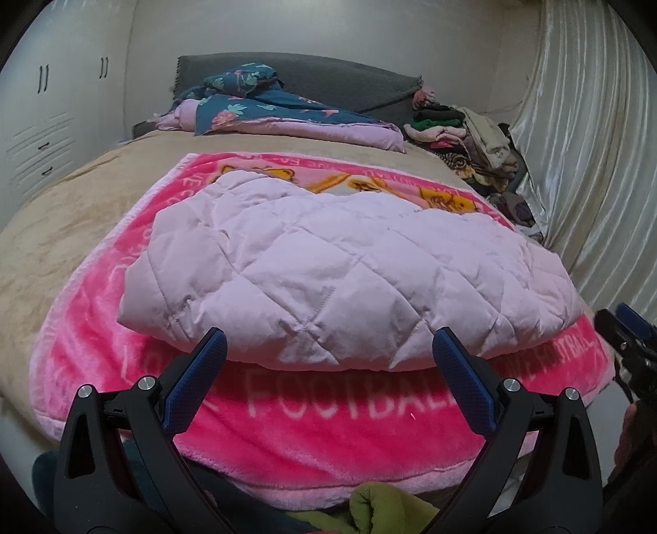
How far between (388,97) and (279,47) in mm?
1095

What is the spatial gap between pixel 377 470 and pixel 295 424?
3.44 inches

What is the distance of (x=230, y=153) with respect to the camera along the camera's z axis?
0.739 meters

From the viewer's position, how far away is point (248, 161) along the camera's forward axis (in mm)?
704

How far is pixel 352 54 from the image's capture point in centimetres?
172.2

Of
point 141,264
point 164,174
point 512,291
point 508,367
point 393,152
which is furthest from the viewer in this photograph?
point 393,152

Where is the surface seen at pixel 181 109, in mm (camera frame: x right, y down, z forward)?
(-944, -981, 1209)

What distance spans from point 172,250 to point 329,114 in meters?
1.443

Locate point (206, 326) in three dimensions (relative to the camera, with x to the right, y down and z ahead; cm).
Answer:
(-8.9, 4.8, 16.6)

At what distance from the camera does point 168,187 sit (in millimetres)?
502

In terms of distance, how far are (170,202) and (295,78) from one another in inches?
72.78

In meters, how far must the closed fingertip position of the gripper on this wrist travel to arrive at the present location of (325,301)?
0.062

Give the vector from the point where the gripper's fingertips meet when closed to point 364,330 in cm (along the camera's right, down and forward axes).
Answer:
(2.8, 1.8, 5.8)

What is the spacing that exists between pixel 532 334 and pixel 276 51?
2.531m

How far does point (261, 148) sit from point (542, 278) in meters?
1.047

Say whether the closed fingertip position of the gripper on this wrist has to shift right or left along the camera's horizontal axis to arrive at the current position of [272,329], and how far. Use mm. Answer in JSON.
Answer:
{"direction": "left", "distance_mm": 40}

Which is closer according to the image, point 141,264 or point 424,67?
point 141,264

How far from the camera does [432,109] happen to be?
1703 millimetres

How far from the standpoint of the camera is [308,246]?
22.3 centimetres

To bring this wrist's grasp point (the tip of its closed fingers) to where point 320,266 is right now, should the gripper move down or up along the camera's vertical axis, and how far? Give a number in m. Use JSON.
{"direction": "up", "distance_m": 0.031}

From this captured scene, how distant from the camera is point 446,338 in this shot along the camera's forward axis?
0.324 feet

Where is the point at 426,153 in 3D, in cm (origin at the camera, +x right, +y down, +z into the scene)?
(69.2, -76.9, 158.8)

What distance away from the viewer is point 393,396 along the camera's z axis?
0.226 m

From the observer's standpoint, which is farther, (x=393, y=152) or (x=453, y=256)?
(x=393, y=152)

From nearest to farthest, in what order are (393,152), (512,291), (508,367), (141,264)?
(141,264) < (512,291) < (508,367) < (393,152)

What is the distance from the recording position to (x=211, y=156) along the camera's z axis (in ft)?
2.271
